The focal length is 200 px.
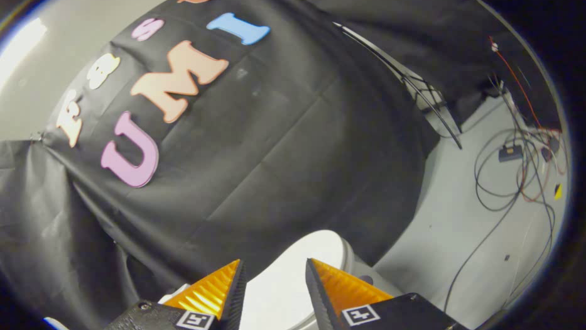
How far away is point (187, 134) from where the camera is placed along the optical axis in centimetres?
63.0

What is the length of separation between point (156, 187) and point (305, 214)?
1.840 ft

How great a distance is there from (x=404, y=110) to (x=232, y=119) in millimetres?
699

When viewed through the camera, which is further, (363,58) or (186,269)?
(363,58)

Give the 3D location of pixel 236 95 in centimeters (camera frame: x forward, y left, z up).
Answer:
(64.1, 19.0, 27.8)

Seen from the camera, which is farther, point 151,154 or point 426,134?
point 426,134

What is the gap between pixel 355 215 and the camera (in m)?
0.663

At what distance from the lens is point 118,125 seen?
61.4cm

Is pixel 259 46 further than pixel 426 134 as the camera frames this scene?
No

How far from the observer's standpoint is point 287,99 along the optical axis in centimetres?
65.0

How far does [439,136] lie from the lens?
80.0cm

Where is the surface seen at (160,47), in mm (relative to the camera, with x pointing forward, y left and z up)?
(608, 581, 627)

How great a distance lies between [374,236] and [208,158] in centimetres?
67.0

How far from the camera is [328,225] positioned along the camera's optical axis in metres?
0.658

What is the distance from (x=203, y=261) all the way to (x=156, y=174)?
41.8 centimetres

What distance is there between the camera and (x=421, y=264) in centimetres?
41.0

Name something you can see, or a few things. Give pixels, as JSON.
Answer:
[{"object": "floor", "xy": [446, 223]}, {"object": "closed toilet lid", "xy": [281, 298]}]

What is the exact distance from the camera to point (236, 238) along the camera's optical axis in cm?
63.6
